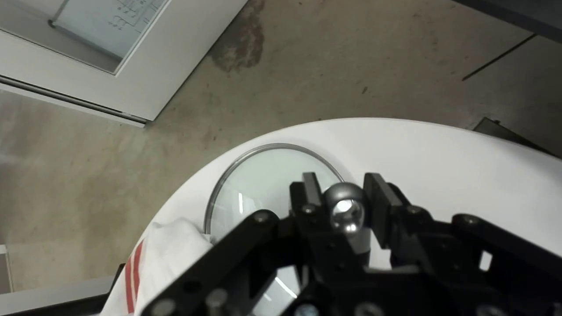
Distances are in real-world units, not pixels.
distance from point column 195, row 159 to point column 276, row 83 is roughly 58 cm
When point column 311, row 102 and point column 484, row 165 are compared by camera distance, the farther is point column 311, row 102.
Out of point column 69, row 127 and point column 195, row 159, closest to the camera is point column 195, row 159.
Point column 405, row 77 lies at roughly 117 cm from the camera.
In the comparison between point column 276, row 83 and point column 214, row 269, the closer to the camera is point column 214, row 269.
